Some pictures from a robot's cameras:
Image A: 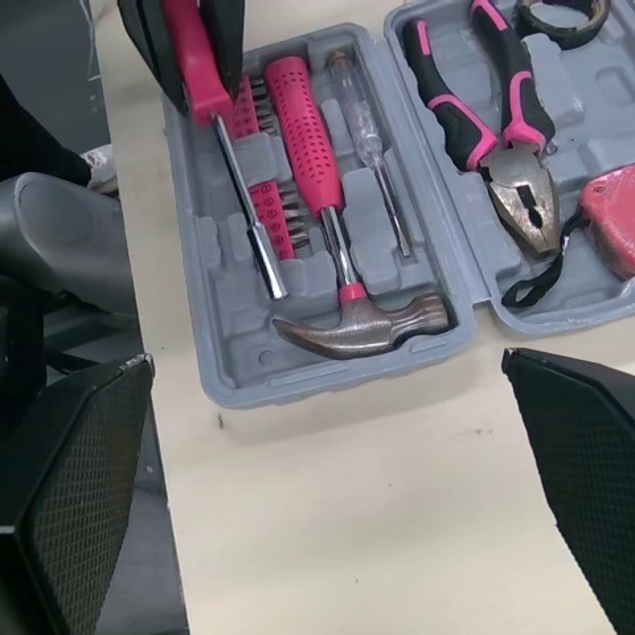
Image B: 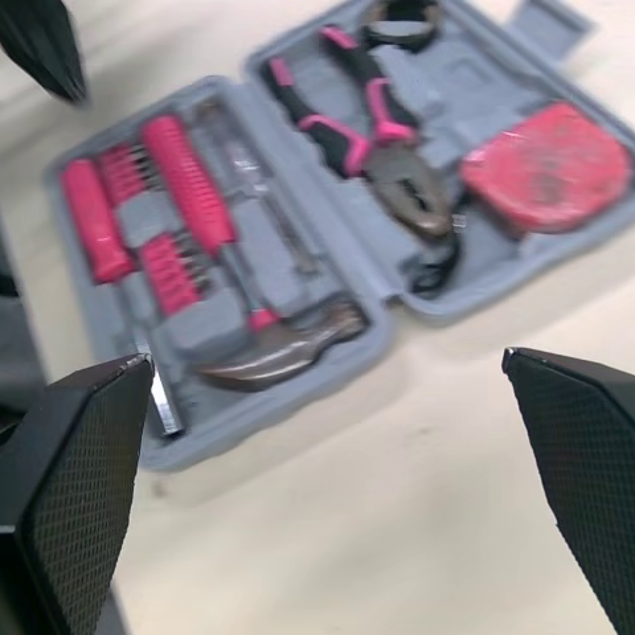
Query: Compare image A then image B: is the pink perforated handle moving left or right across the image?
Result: Left
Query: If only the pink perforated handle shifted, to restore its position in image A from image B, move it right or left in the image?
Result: Right
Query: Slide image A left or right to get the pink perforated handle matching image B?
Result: Left
